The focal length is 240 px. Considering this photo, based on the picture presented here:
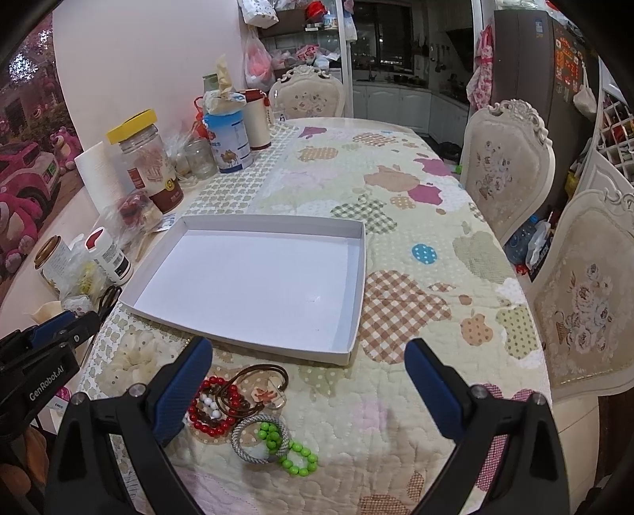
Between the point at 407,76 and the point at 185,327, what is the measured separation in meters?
3.856

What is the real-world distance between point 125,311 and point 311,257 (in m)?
0.318

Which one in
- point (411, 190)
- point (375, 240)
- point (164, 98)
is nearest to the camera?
point (375, 240)

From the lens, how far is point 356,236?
14.34 inches

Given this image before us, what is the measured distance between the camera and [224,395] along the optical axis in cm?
22.5

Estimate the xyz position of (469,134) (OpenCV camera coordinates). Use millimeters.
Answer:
(658, -546, 690)

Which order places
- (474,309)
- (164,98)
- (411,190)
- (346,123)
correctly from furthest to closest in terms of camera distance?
(346,123), (164,98), (411,190), (474,309)

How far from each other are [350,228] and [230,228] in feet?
0.681

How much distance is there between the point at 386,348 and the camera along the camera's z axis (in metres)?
0.250

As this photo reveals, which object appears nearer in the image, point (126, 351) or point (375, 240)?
point (126, 351)

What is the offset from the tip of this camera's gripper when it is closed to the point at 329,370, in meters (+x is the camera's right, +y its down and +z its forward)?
(0.024, 0.069, 0.113)

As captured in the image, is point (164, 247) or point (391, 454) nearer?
point (391, 454)

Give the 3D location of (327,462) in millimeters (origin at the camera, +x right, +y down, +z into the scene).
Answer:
(21, 182, 178)

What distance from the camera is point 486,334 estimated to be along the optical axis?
0.238 m

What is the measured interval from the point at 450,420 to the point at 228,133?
2.098 ft

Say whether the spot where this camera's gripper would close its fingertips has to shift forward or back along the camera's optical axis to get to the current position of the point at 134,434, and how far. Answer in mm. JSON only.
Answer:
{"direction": "back", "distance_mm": 84}

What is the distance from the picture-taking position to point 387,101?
8.047 feet

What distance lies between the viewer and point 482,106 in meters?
1.128

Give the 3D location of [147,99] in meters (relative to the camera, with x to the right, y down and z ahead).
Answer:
(-0.471, -0.511, 0.466)

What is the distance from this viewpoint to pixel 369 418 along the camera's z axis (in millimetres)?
203

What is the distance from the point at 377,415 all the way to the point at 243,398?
14.0 centimetres

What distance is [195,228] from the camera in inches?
16.80

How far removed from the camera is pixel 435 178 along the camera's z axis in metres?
0.481

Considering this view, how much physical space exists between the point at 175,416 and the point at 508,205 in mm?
908

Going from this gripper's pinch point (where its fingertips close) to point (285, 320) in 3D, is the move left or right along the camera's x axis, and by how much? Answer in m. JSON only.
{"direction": "left", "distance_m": 0.025}

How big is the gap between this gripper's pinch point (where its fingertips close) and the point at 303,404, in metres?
0.135

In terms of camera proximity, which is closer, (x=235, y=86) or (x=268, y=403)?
(x=268, y=403)
